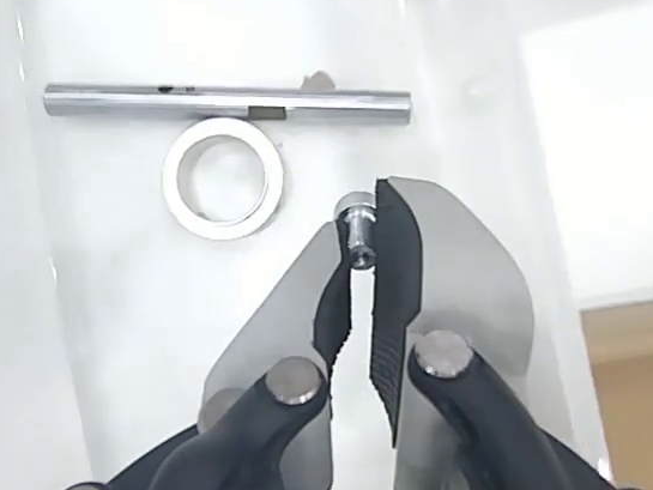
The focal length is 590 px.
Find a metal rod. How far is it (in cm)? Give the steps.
Location: (65, 98)
Edges: (43, 98), (411, 107)
Span in pixels = sqrt((411 - 43)**2 + (107 - 98)**2) = 368 px
True span ~ 15.5 cm
Depth = focal length * true span / span in pixels = 590 * 15.5 / 368 = 24.9 cm
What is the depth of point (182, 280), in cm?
24.9
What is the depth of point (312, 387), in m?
0.09
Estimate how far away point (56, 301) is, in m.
0.25
